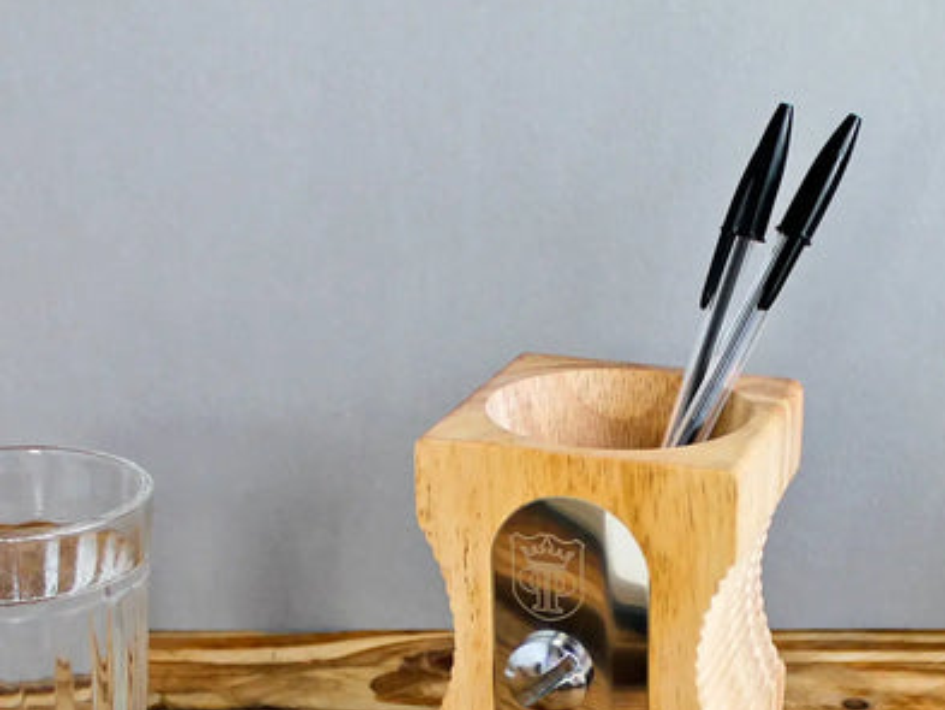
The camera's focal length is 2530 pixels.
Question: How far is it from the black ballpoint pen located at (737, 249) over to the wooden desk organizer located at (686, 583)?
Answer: Approx. 90 millimeters.

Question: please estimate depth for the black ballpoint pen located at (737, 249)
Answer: Approx. 628 millimeters.

